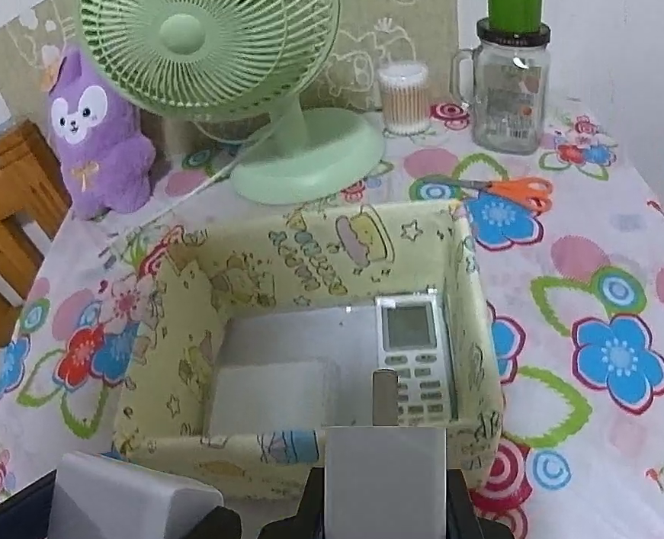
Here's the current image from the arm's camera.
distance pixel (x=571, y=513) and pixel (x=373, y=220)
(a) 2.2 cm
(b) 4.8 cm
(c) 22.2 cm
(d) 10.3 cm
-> c
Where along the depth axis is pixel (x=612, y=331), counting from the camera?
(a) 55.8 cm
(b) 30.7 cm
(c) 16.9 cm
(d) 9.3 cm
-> b
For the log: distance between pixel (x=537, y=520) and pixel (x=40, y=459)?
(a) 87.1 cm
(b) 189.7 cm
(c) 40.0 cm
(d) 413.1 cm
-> c
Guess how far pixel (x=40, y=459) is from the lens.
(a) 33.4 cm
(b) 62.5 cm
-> a
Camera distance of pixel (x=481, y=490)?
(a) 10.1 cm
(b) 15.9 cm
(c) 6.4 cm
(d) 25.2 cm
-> d
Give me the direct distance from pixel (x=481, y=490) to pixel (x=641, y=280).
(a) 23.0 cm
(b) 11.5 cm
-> a
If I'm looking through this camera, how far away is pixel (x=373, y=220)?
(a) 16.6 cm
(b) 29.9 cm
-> b
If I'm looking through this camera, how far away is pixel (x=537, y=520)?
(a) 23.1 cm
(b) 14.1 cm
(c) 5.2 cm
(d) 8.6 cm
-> a
